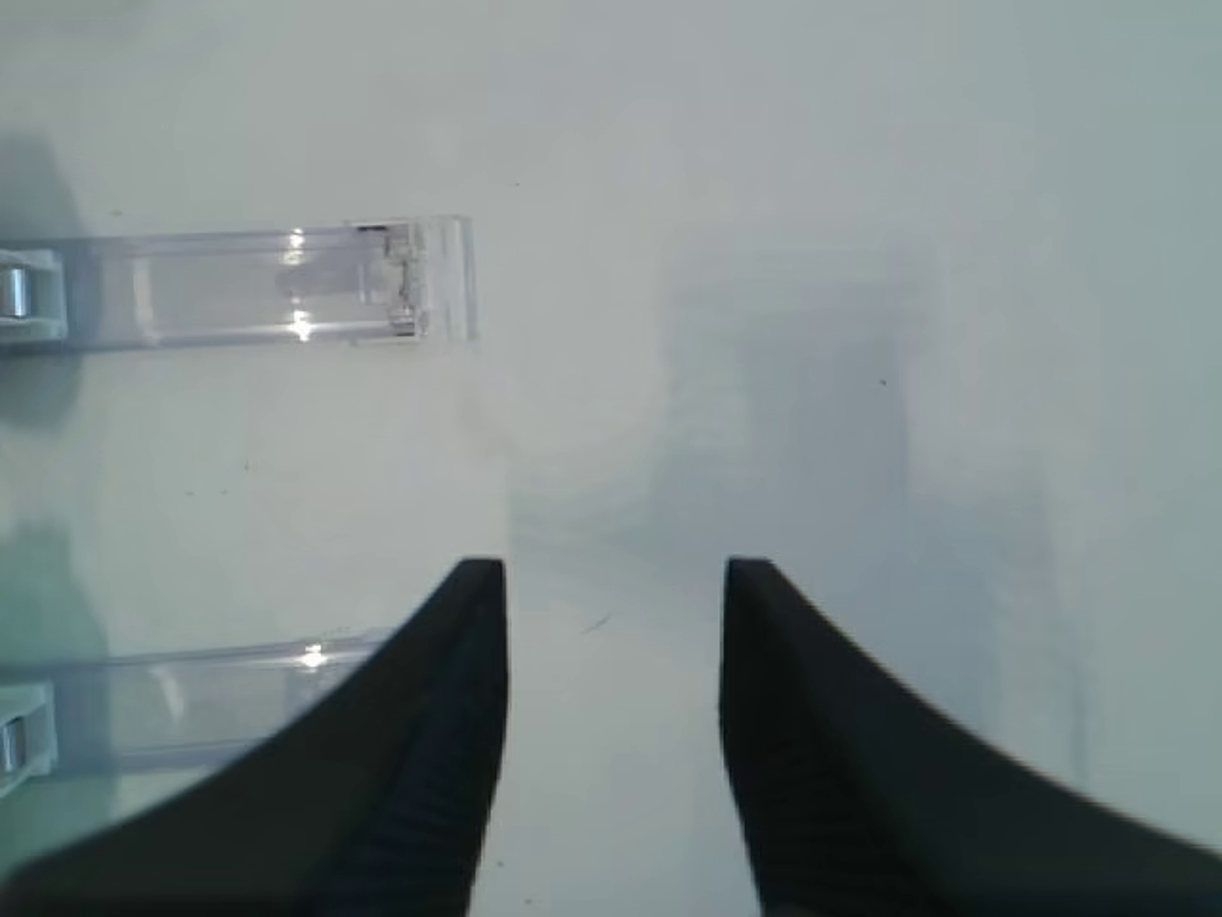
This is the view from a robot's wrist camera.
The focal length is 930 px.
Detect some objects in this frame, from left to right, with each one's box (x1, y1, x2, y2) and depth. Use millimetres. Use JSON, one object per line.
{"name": "clear plastic tube", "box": [0, 632, 388, 779], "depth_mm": 283}
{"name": "clear plastic tube", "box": [6, 216, 475, 352], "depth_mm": 285}

